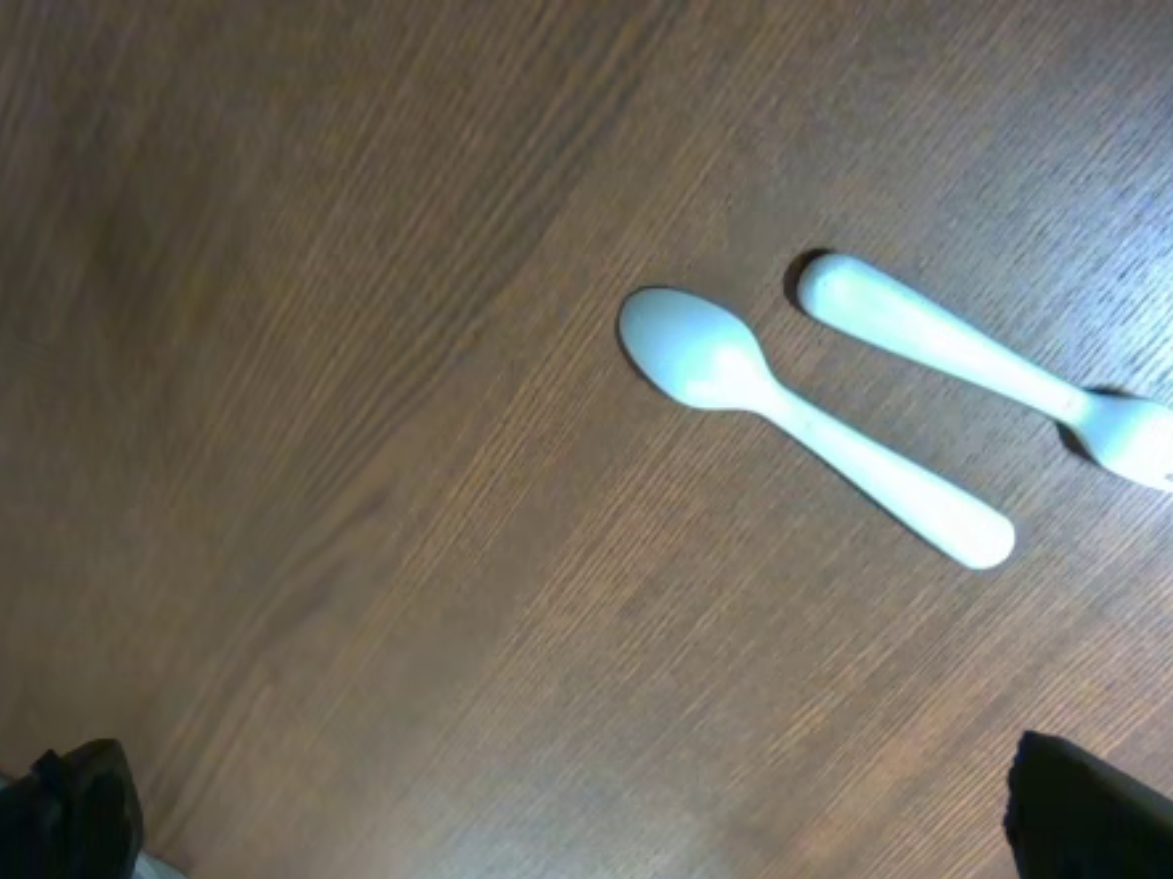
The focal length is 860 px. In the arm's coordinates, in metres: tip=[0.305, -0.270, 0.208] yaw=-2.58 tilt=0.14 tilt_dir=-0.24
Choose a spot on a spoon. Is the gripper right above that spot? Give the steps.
Spoon: pixel (692, 345)
Spot straight below the gripper: (615, 374)
Gap right in the picture ≈ 0.024 m
Gap up in the picture ≈ 0.012 m
Picture right, in the arm's axes = (cos(yaw), sin(yaw)) = (cos(-2.58), sin(-2.58)) = (-0.846, -0.533)
Picture up, in the arm's axes = (-sin(yaw), cos(yaw)) = (0.533, -0.846)
Move = gap right * picture right + gap up * picture up = 0.024 * (-0.846, -0.533) + 0.012 * (0.533, -0.846) = (-0.014, -0.023) m
Goal = tip + move = (0.305, -0.270) + (-0.014, -0.023) = (0.291, -0.293) m
Distance to move = sqrt((-0.014)^2 + (-0.023)^2) = 0.027 m
Lined up (within 0.02 m)? 0.027 >= 0.02, so no
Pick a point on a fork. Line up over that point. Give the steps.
Fork: pixel (1150, 446)
Spot straight below the gripper: (615, 374)
Gap right in the picture ≈ 0.174 m
Gap up in the picture ≈ -0.018 m
Picture right, in the arm's axes = (cos(yaw), sin(yaw)) = (cos(-2.58), sin(-2.58)) = (-0.846, -0.533)
Picture up, in the arm's axes = (-sin(yaw), cos(yaw)) = (0.533, -0.846)
Move = gap right * picture right + gap up * picture up = 0.174 * (-0.846, -0.533) + (-0.018) * (0.533, -0.846) = (-0.157, -0.078) m
Goal = tip + move = (0.305, -0.270) + (-0.157, -0.078) = (0.148, -0.348) m
Distance to move = sqrt((-0.157)^2 + (-0.078)^2) = 0.175 m
Lined up to begin with (within 0.02 m)? 0.175 >= 0.02, so no
